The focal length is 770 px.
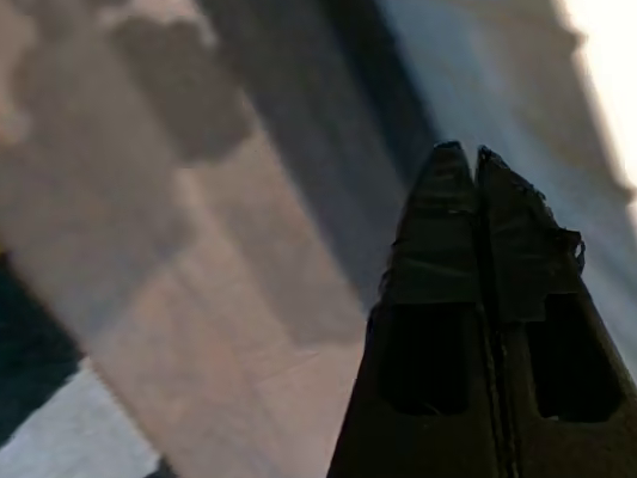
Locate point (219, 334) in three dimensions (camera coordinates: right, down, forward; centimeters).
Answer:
(-6.5, 6.5, 53.6)

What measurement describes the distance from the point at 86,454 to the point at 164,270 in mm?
151

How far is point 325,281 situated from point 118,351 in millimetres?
146

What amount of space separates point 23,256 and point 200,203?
0.114 m

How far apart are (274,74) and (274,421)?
9.80 inches

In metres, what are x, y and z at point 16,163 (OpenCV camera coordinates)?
(-0.179, -0.046, 0.481)

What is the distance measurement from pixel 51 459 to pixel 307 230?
243 millimetres

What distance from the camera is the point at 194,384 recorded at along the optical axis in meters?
0.548

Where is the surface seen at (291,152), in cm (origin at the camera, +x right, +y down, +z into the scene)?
(-1.5, -5.5, 49.4)

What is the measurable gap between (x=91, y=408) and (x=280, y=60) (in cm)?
27.1

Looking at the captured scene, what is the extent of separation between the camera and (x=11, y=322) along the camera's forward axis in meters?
0.520

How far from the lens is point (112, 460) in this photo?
0.565m

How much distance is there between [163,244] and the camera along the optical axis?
0.508m

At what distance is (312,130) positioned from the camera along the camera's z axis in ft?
1.609

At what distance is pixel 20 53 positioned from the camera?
1.503 ft

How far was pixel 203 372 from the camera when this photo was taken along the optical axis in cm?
54.6

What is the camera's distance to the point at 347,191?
508 mm

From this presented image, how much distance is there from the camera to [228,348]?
54.0cm
